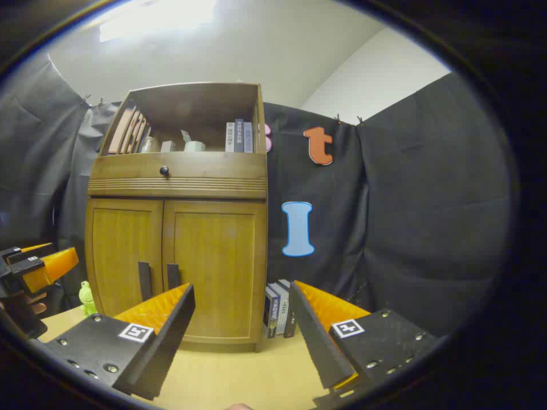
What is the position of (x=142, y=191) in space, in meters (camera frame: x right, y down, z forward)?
(-0.349, -0.045, 0.399)

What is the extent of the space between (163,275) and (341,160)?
1206 millimetres

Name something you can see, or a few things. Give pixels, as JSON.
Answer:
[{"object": "small green toy", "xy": [86, 296]}, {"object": "tabletop", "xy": [239, 370]}]

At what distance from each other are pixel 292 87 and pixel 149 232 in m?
2.612

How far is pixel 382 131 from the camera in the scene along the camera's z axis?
3.242ft

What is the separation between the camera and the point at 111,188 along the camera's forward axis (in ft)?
1.210

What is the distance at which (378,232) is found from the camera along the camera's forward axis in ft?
3.044

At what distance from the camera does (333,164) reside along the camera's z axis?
112.8cm

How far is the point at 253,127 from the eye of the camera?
744mm

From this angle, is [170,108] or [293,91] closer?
[170,108]

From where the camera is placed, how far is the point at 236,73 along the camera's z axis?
5.496 feet

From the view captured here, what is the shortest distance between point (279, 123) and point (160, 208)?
0.989 meters

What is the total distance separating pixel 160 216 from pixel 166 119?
2.373 ft

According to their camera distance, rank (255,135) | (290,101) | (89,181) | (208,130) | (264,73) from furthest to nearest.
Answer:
1. (290,101)
2. (264,73)
3. (208,130)
4. (255,135)
5. (89,181)

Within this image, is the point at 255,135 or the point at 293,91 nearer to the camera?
the point at 255,135

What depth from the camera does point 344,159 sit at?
1.149 meters

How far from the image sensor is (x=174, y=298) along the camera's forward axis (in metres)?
0.107

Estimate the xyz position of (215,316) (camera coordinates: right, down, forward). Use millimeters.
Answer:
(-147, 356, 402)
